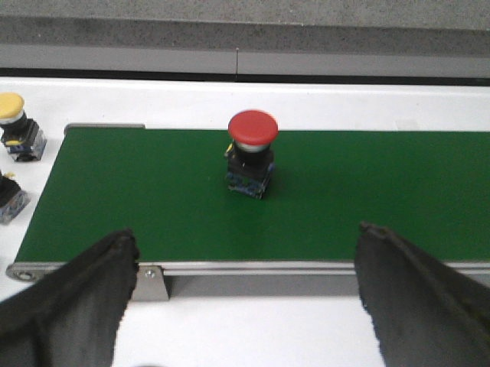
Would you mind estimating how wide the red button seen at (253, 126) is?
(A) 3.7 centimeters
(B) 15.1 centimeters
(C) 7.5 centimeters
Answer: (A) 3.7 centimeters
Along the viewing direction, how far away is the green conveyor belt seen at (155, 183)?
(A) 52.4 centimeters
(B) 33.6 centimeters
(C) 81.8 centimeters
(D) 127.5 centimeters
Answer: (B) 33.6 centimeters
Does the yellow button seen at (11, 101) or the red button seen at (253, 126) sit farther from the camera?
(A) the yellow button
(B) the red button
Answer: (A) the yellow button
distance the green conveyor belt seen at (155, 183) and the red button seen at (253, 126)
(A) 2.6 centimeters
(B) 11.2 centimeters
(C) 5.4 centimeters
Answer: (B) 11.2 centimeters
